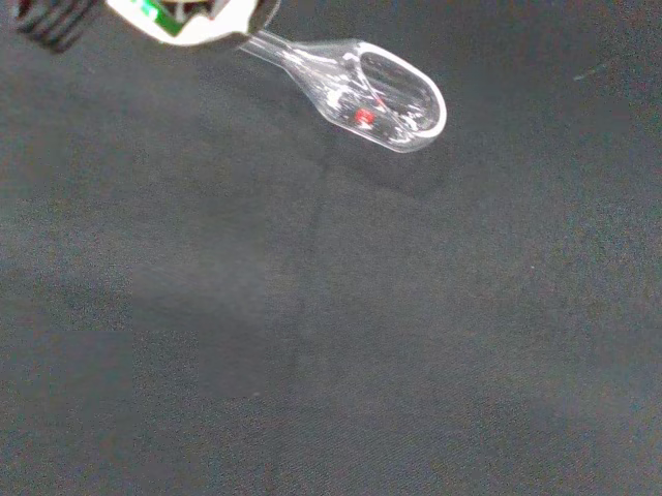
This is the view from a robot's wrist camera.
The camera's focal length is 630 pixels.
What's the depth of the surface at 171,404 in this frame?
About 21.1 cm.

Estimate how far from the lens the surface at 546,209 is.
About 29.2 cm.

Determine whether the surface at 618,188 or the surface at 288,339 is closer to the camera.
The surface at 288,339.

Distance of the surface at 17,249 from the lens?
About 22.4 cm.

Could you estimate how far the surface at 517,53 is from the camera?
About 33.6 cm.

